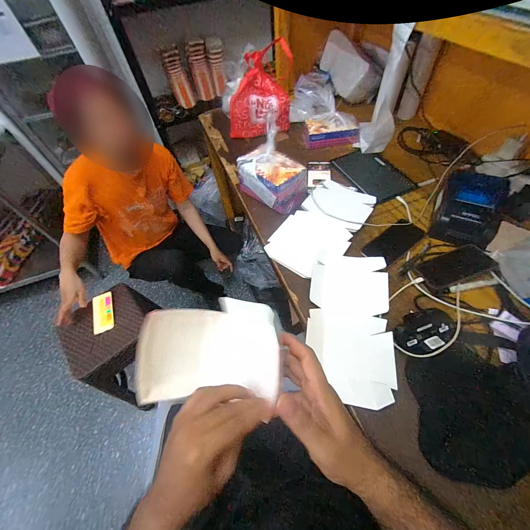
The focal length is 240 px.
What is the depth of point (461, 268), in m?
0.564
